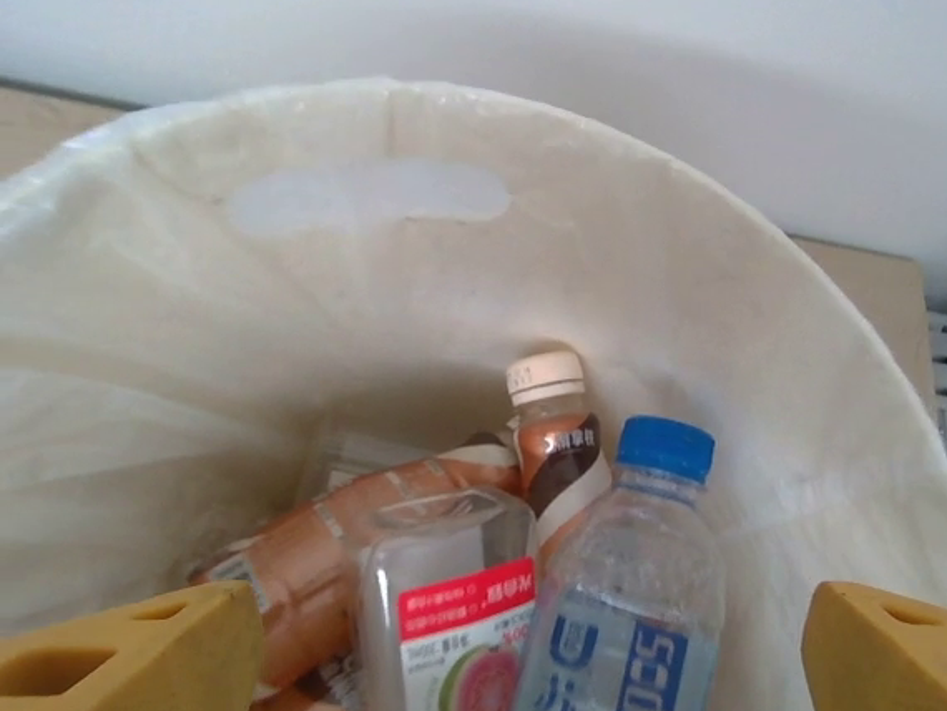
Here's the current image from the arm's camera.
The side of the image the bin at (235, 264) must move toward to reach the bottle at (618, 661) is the right.
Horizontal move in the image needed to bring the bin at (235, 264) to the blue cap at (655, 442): right.
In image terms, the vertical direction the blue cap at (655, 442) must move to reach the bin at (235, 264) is up.
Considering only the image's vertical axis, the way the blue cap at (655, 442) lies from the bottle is up.
